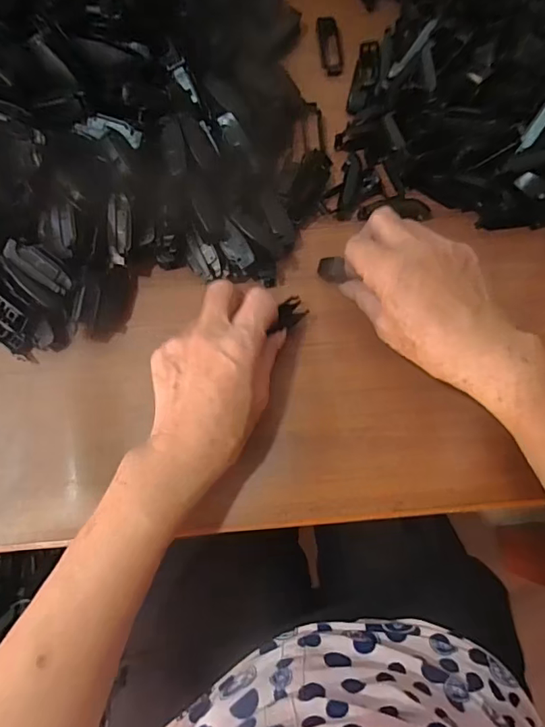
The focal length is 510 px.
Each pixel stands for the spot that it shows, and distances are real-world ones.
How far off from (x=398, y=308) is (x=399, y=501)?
138 millimetres

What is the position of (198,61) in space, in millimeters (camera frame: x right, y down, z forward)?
(-58, -236, 396)

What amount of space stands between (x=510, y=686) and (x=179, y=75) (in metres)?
0.558

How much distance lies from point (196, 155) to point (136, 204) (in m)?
0.057

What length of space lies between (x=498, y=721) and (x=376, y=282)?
1.126 ft

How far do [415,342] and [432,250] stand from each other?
0.197 ft

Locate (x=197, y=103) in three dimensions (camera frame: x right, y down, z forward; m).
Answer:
(-0.058, -0.201, 0.390)

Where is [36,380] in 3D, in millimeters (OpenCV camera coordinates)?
(-173, 12, 371)

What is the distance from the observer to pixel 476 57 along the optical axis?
0.375 m

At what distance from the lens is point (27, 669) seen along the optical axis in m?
0.247

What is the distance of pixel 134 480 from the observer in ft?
0.955

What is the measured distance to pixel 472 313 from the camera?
30.7cm

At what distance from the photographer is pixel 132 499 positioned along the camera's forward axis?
0.285 meters

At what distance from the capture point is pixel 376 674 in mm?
377

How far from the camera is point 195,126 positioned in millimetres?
368

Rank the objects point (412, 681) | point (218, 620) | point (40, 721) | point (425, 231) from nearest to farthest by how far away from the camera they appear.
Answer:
point (40, 721) < point (425, 231) < point (412, 681) < point (218, 620)

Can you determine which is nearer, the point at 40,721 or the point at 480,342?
the point at 40,721

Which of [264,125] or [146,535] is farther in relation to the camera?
[264,125]

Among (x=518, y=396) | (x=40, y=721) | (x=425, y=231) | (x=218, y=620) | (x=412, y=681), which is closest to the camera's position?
(x=40, y=721)

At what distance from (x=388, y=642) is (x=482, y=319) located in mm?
278

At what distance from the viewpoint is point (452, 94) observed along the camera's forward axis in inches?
15.09

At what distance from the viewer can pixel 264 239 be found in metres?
0.367

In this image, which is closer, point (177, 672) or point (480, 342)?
point (480, 342)
